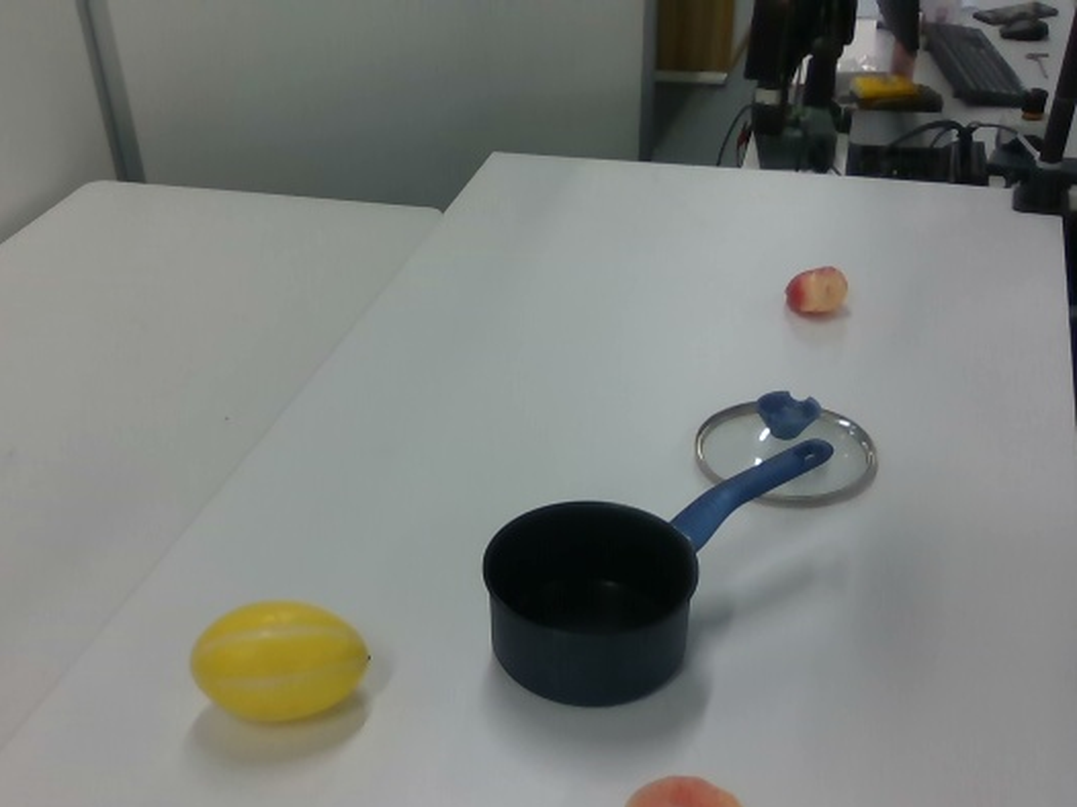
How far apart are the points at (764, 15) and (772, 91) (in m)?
0.06
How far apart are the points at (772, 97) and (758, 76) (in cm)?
2.6
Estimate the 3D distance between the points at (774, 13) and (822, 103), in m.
0.14
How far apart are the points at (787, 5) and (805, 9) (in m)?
0.04
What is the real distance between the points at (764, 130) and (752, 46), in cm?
7.1
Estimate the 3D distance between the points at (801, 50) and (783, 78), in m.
0.02
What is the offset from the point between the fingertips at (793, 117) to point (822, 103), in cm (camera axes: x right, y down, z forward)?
3.1, -1.9, 2.4
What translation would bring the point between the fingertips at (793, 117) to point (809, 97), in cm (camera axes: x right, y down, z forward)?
2.2, -2.5, 2.8
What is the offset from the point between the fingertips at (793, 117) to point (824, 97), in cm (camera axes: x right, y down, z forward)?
3.1, -2.3, 2.1
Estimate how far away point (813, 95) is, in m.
1.03
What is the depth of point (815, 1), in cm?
94.1
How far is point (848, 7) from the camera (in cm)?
99.8
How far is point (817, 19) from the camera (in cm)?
93.7
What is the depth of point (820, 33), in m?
0.97
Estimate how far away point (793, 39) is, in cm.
95.1
